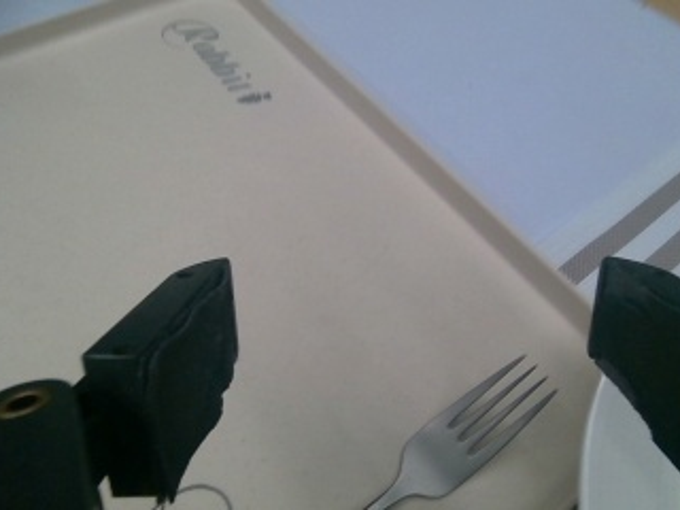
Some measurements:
**Looking at this photo, would you say the fork @ (460,440) is nearer to the camera than point (79,77)? Yes or no?**
yes

**What is the depth value of point (321,209)? I need it in centimetres. Just the number.**
23.4

**What's the z-distance of point (555,370) from the camera? I need it in centimetres. Just the number.**
18.8

